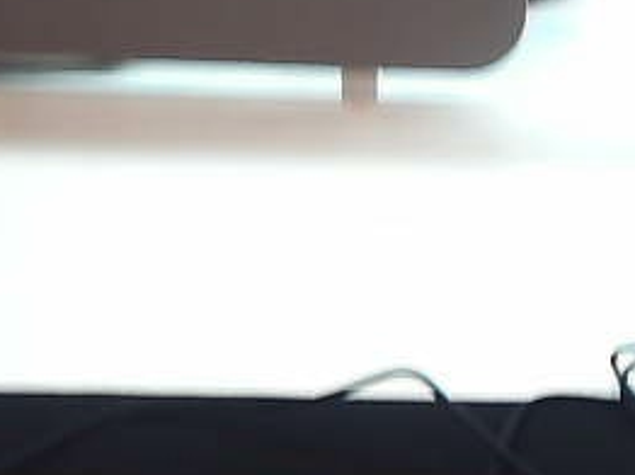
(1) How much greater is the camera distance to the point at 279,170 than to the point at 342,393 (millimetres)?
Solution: 200
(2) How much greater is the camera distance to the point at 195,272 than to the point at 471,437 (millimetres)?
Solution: 122
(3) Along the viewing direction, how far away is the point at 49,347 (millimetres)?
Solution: 449
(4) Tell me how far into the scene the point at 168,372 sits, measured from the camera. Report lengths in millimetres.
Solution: 431
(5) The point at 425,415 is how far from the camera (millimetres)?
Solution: 396
